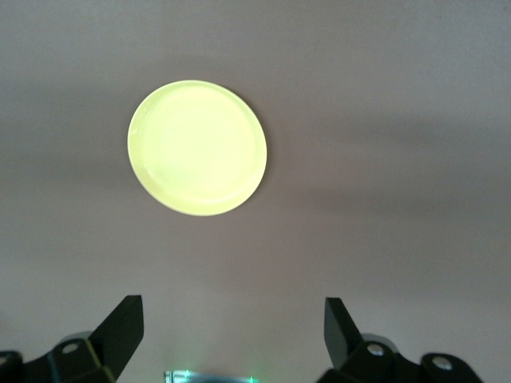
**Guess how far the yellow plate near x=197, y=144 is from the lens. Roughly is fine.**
It's roughly 42 centimeters from the lens.

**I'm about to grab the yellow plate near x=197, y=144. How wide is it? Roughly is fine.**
Around 19 centimeters, I'd say.

